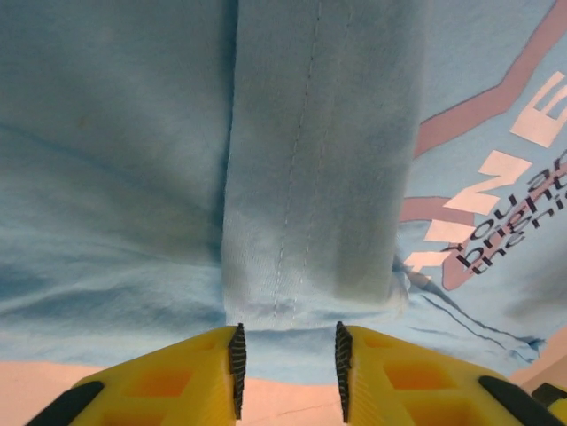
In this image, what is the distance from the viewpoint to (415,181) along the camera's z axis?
4.89 inches

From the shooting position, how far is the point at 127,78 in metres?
0.069

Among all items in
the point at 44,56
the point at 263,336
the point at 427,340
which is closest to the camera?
the point at 44,56

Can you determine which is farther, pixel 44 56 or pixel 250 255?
pixel 250 255

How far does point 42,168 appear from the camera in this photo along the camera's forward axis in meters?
0.074

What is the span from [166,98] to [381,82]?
5.1cm

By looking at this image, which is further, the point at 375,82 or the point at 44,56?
the point at 375,82

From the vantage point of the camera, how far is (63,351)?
0.110m

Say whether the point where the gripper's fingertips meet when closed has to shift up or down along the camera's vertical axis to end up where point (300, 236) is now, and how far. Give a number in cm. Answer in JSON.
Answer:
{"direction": "up", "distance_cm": 2.8}

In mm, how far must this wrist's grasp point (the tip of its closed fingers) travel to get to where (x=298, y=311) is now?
31

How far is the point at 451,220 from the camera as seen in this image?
0.494ft

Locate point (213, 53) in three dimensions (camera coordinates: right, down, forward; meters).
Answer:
(-0.015, -0.033, 0.072)

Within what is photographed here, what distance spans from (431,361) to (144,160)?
0.249ft

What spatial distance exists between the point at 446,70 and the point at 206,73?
6.8cm

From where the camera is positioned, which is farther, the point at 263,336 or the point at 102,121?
the point at 263,336

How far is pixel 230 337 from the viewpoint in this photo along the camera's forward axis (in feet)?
0.267

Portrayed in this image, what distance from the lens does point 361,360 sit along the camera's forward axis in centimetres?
7.0

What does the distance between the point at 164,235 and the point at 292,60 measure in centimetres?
5.7

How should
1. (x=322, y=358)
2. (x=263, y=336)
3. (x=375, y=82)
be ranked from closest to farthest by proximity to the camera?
(x=375, y=82), (x=263, y=336), (x=322, y=358)

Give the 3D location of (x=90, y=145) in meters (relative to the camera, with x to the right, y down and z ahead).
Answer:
(-0.042, -0.014, 0.075)

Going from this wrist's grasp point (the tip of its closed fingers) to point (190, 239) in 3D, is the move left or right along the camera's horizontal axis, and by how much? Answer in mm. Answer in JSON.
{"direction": "left", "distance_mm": 29}

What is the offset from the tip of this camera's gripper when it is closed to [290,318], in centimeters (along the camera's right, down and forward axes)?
(0.1, 0.3, 3.1)

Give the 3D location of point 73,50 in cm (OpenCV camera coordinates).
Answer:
(-3.8, -2.9, 6.3)

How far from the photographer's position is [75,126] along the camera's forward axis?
7.1 cm

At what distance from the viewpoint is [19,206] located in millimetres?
77

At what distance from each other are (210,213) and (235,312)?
3.7cm

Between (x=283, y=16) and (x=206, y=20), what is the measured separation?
1.6 centimetres
